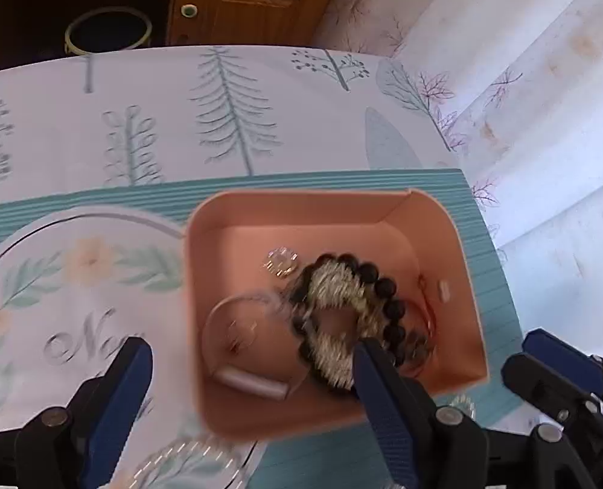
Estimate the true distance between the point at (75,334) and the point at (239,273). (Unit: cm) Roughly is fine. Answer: 11
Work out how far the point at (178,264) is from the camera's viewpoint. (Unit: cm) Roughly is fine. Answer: 21
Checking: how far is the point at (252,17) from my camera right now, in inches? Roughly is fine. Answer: 28
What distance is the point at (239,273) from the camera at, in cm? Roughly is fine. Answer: 22
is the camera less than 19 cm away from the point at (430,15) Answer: no
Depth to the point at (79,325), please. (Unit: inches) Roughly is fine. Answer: 7
